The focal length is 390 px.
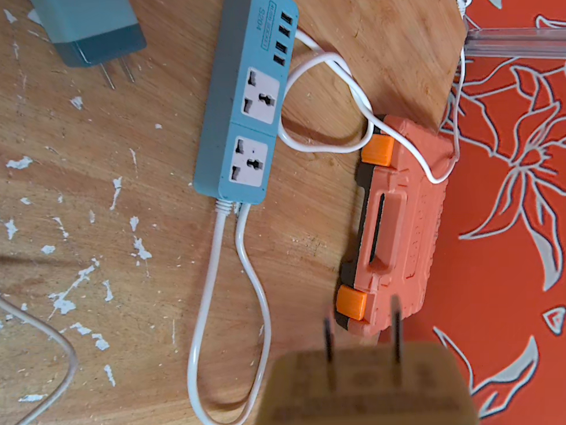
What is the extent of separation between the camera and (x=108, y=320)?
305 millimetres

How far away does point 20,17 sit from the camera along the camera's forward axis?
0.799 ft

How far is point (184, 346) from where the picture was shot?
14.03 inches

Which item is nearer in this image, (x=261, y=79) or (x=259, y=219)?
(x=261, y=79)

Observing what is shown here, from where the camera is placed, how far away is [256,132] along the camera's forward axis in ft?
1.071

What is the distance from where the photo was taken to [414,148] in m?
0.460

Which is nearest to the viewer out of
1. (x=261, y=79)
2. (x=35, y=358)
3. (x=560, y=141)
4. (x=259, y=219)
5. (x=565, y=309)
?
(x=35, y=358)

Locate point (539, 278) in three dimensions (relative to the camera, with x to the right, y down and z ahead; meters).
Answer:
(0.429, 0.102, 0.575)

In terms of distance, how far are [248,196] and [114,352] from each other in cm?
14.4

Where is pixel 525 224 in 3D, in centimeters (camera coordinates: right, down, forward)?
(42.5, 1.9, 60.9)

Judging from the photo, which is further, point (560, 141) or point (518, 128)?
point (518, 128)

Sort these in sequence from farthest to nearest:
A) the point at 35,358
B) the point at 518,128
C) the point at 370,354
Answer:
1. the point at 518,128
2. the point at 35,358
3. the point at 370,354

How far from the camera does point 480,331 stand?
0.612m

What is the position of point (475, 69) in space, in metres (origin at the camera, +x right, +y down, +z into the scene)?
(0.394, -0.274, 0.744)

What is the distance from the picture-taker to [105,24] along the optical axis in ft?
0.801

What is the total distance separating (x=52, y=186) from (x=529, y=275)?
2.115 feet

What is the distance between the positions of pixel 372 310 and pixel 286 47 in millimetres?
308

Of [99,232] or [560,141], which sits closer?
[99,232]

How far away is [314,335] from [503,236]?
387mm

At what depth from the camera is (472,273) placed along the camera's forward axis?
2.116ft

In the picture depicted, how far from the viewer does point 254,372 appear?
427 mm

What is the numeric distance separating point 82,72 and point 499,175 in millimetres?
649

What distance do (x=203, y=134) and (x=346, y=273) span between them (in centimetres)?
26.2
